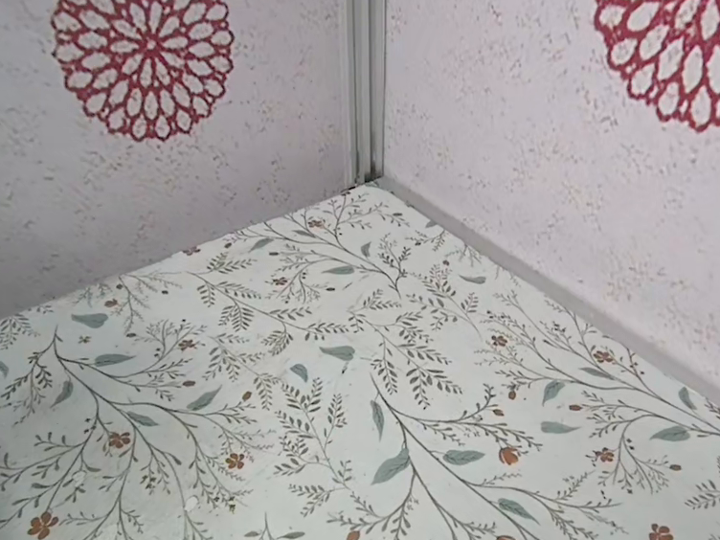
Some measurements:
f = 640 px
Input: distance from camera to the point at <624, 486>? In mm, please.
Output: Approximately 435 millimetres.
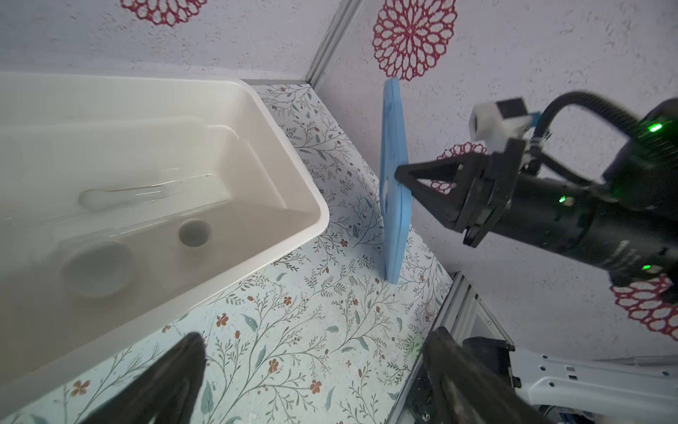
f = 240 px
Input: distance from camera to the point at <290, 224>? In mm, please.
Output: Approximately 333 millimetres.
